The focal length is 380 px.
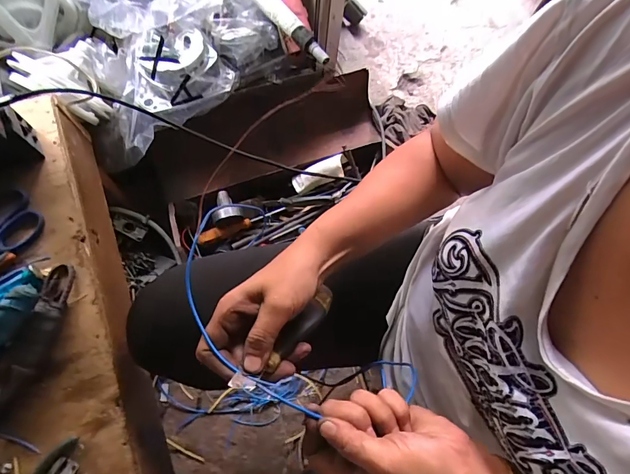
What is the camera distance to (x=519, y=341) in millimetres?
249

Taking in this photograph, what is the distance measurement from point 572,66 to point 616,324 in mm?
146

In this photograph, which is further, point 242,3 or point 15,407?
point 242,3

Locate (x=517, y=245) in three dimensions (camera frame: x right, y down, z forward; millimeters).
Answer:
(131, 5, 246)

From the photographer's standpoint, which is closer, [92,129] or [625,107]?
[625,107]

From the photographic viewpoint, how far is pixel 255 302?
0.997 ft

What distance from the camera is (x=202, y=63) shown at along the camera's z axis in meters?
0.63

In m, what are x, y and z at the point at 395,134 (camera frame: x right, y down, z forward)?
(0.186, -0.236, 0.880)

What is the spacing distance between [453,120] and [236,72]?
497mm

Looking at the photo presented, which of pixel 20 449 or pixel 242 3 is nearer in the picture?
pixel 20 449

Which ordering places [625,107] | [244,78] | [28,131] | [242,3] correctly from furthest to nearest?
[244,78] > [242,3] > [28,131] > [625,107]

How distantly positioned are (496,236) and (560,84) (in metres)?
0.10

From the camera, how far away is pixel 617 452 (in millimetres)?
196

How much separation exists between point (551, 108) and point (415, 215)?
186 mm

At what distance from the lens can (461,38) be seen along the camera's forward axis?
1109 millimetres

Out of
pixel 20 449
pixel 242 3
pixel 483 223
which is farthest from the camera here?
pixel 242 3

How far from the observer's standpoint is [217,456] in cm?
68.2

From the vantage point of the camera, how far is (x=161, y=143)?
0.69 metres

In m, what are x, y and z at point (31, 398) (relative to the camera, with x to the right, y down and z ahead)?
(-0.302, 0.171, 0.406)

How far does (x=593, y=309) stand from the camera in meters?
0.22

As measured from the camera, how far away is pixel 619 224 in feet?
0.65

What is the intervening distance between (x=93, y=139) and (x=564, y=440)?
0.71 meters

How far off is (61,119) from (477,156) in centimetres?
54.4
